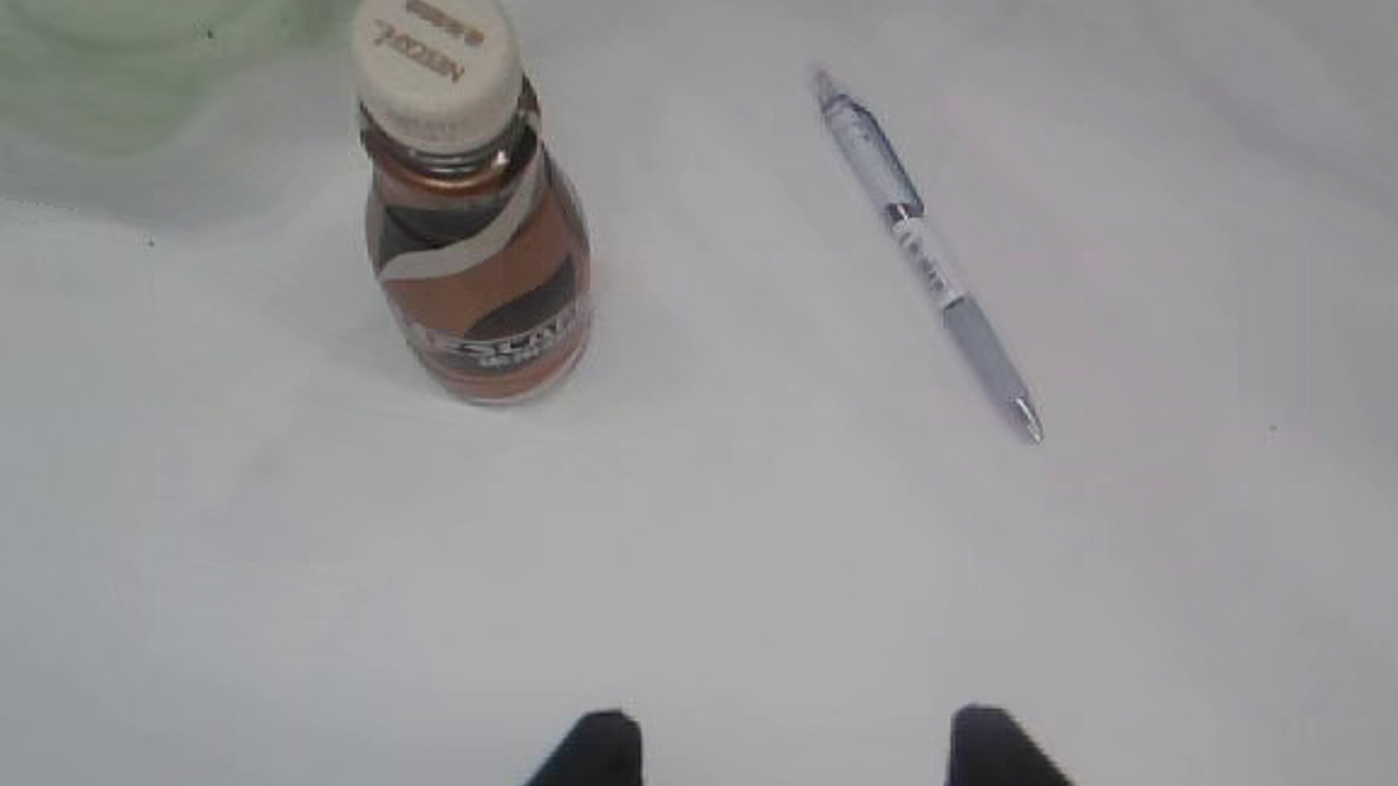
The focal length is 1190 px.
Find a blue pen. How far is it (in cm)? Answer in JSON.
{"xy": [932, 259], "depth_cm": 41.1}
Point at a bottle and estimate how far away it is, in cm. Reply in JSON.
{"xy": [472, 211], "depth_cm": 27.1}
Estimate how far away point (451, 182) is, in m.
0.259
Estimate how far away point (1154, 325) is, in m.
0.425
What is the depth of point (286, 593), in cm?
36.4
